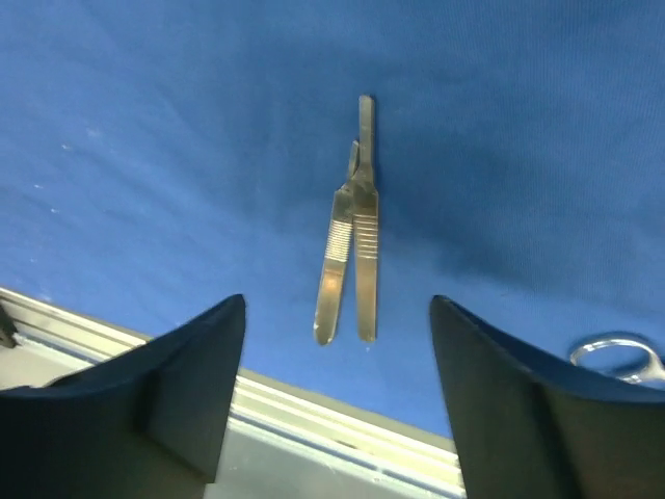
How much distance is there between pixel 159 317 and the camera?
254 millimetres

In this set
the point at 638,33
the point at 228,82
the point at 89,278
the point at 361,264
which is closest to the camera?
the point at 638,33

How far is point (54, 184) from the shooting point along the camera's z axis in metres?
0.20

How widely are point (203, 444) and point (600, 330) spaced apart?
5.80 inches

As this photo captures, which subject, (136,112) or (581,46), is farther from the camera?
(136,112)

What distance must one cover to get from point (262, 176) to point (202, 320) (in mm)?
64

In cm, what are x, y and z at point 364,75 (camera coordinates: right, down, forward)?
(0.7, -5.3, 11.9)

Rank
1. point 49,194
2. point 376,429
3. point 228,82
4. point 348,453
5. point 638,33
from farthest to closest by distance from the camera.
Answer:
point 348,453 → point 376,429 → point 49,194 → point 228,82 → point 638,33

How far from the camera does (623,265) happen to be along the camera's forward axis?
135 millimetres

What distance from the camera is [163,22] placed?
0.13 metres

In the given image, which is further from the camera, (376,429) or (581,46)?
(376,429)

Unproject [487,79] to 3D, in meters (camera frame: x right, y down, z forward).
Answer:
(0.040, -0.048, 0.110)

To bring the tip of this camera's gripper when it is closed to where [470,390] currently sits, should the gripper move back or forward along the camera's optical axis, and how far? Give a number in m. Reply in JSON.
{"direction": "back", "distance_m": 0.044}

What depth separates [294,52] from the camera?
12.1cm

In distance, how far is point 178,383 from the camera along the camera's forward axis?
0.09 metres

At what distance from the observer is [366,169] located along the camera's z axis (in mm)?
140

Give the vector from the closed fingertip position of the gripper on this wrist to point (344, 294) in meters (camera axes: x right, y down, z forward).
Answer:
(0.003, 0.000, 0.039)

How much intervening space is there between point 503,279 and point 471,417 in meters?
0.07

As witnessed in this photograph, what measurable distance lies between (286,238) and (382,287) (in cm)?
4.7

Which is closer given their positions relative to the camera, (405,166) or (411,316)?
(405,166)

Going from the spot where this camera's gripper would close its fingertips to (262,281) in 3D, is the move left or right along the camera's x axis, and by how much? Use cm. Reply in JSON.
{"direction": "left", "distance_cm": 3.7}

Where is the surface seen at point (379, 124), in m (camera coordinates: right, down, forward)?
(0.012, -0.041, 0.128)

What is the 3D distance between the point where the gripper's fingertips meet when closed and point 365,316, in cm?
4.7

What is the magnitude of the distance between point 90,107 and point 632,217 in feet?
0.64

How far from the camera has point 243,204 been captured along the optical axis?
16.9 centimetres

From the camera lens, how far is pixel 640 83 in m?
0.10

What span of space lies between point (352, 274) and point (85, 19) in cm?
13.2
